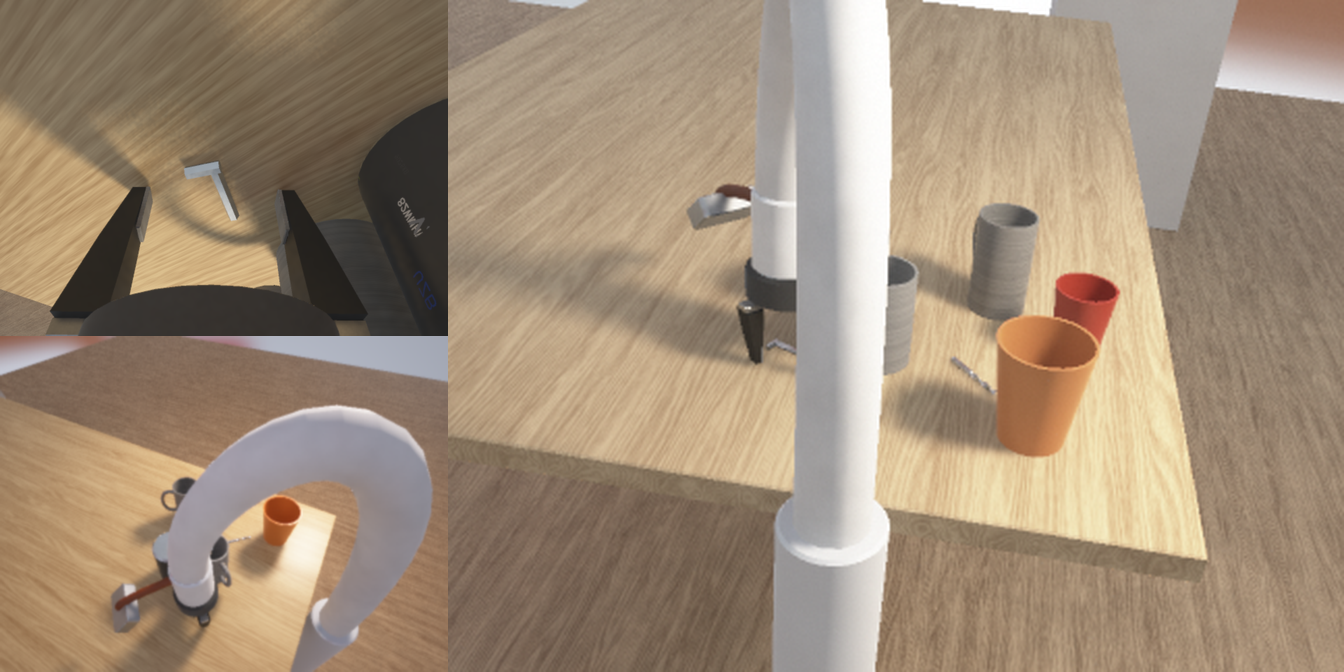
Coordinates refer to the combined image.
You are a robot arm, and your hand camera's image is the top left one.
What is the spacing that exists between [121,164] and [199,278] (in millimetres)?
115

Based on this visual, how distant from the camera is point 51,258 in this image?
0.655 ft

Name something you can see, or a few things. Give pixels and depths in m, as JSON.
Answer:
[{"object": "hex key", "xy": [218, 182], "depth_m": 0.140}]

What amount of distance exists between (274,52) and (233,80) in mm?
18

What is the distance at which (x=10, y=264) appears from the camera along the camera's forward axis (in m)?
0.205

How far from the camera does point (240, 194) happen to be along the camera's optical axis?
0.506 ft

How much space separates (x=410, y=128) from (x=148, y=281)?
0.193 meters

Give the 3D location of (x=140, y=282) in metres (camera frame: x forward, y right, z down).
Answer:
(0.223, -0.062, 0.085)

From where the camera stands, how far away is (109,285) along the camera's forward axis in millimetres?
103

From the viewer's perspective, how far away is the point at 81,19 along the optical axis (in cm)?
9.7

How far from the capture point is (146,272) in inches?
8.33

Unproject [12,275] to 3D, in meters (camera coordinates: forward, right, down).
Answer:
(0.216, -0.153, 0.078)

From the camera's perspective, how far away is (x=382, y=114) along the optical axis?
120 mm

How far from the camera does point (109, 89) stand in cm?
11.4
